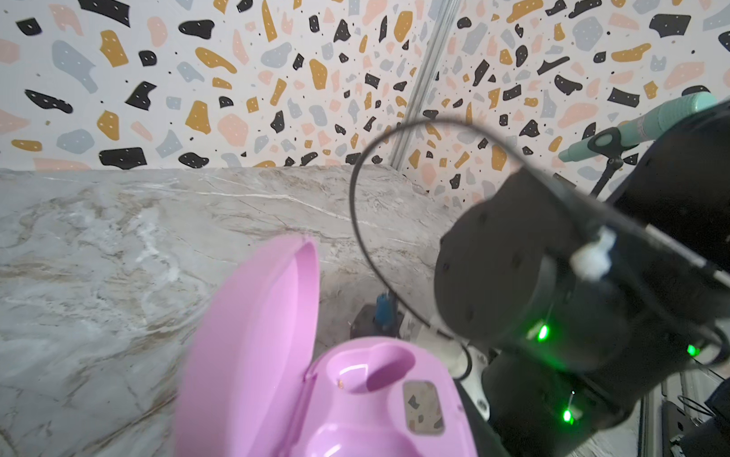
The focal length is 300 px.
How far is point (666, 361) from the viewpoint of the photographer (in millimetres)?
122

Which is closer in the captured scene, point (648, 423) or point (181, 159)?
point (648, 423)

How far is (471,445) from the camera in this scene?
0.208 feet

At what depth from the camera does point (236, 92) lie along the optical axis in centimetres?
55.7

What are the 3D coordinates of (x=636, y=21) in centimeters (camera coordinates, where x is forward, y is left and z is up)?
(54.8, -51.6, 36.6)

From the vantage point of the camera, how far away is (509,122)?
2.382ft

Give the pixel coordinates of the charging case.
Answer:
[362,411]

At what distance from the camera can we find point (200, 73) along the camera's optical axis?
0.507 metres

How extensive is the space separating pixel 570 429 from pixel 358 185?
0.607 meters

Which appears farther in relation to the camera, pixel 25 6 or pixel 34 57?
pixel 34 57

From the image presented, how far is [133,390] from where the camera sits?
24.6cm

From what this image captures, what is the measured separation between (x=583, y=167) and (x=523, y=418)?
25.94 inches

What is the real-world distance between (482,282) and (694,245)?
9.8 cm

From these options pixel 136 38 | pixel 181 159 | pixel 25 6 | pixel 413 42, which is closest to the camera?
pixel 25 6

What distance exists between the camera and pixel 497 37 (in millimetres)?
716

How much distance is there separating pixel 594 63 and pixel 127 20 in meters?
0.814

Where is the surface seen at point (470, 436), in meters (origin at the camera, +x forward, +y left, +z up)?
(0.067, -0.024, -0.044)

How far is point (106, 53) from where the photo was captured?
424mm
